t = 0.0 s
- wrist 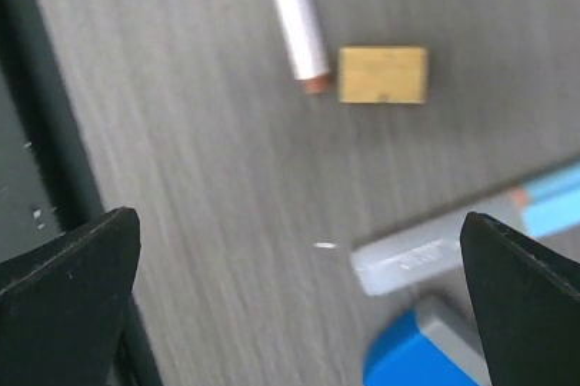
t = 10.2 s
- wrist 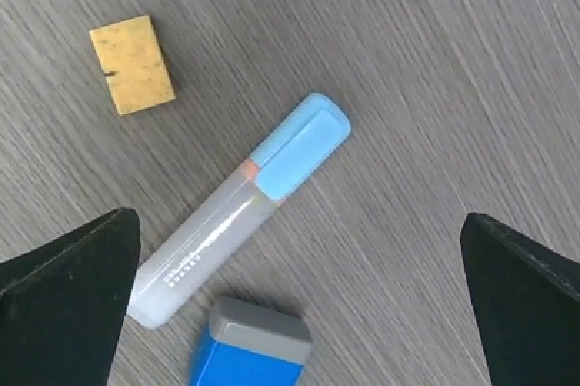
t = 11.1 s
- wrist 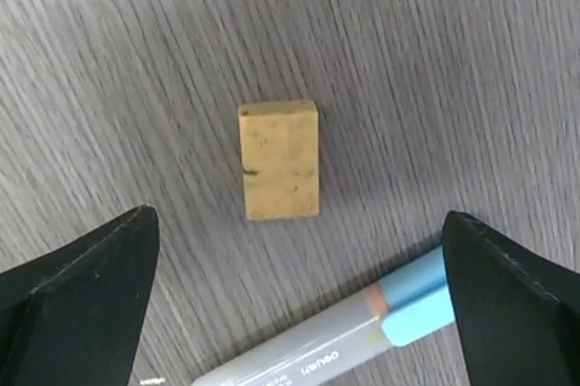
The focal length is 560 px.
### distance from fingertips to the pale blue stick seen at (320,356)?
About 6.1 centimeters.

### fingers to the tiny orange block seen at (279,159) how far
Roughly 1.9 centimeters.

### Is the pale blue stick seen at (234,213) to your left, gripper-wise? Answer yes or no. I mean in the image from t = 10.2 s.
yes

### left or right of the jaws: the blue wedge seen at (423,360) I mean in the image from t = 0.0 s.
For the blue wedge seen at (423,360), it's right.

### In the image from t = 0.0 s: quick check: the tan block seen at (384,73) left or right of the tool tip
Right, judging by the image.

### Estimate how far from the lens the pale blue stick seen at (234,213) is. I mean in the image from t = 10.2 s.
22.2 centimeters, roughly.

